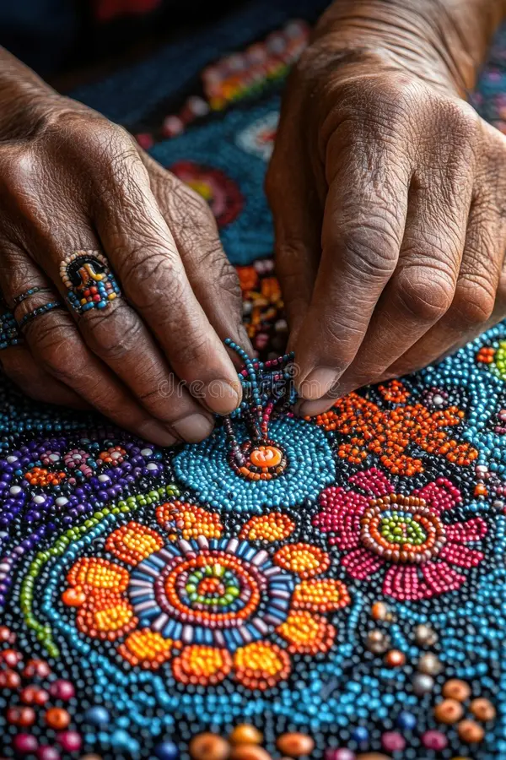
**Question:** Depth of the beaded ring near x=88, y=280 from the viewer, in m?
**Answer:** Roughly 0.352 m.

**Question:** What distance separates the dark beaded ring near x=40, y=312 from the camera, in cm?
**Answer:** Roughly 35.9 cm.

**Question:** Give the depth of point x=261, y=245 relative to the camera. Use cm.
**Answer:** Roughly 45.5 cm.

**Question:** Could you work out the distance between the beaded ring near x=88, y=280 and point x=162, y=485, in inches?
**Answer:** Roughly 2.7 in.

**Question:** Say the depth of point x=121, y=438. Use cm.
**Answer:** Roughly 36.7 cm.

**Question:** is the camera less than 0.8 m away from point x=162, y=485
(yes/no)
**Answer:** Yes.

